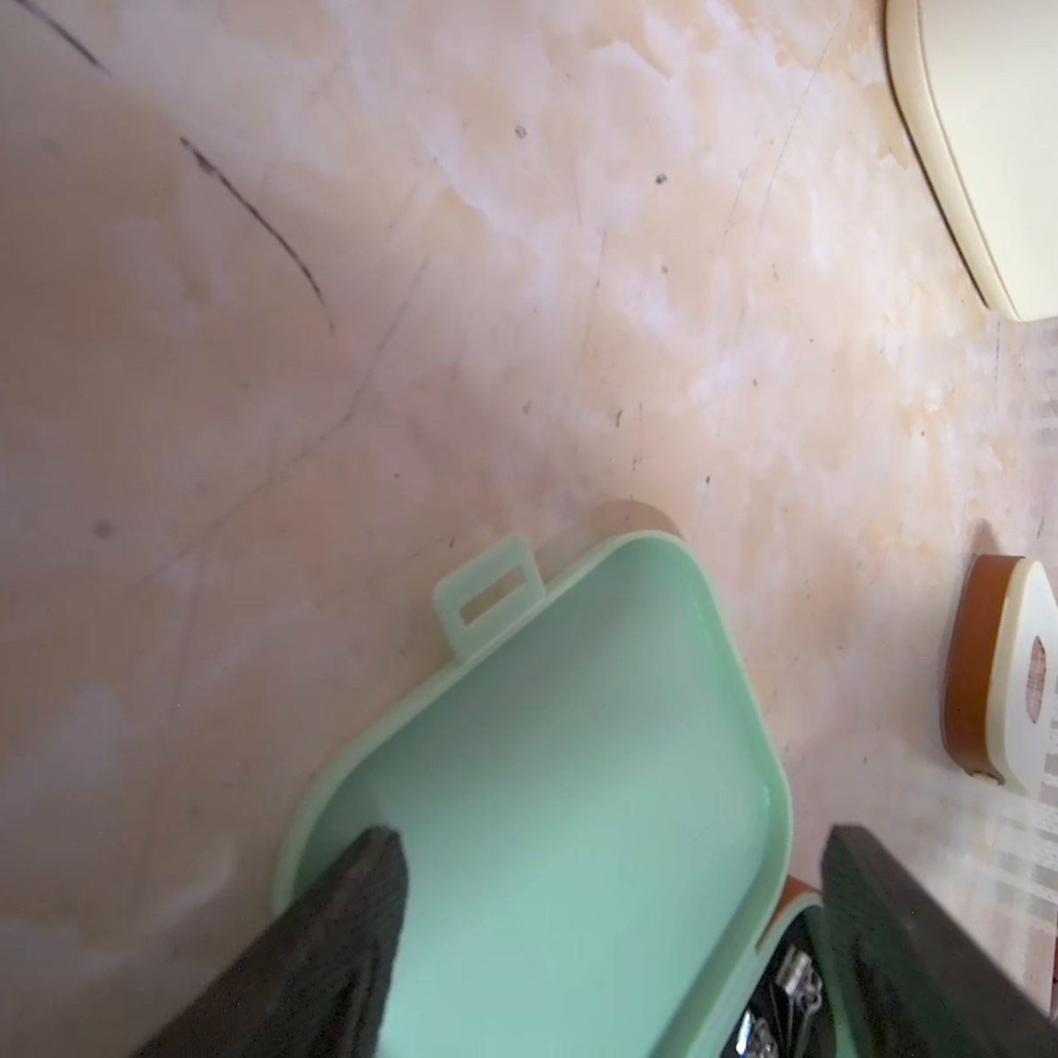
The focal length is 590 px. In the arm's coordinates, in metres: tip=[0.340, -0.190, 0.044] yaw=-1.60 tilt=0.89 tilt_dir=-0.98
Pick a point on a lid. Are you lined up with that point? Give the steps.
Lid: at (576, 777)
Spot straight below the gripper: (507, 802)
Gap right in the picture ≈ 0.018 m
Gap up in the picture ≈ 0.000 m
Picture right, in the arm's axes = (cos(yaw), sin(yaw)) = (cos(-1.60), sin(-1.60)) = (-0.029, -1.000)
Picture up, in the arm's axes = (-sin(yaw), cos(yaw)) = (1.000, -0.029)
Move = gap right × picture right + gap up × picture up = 0.018 × (-0.029, -1.000) + 0.000 × (1.000, -0.029) = (-0.001, -0.018) m
Target = tip + move = (0.340, -0.190) + (-0.001, -0.018) = (0.339, -0.208) m
Distance to move = √((-0.001)² + (-0.018)²) = 0.018 m
Lined up (within 0.02 m)? 0.018 < 0.02, so yes
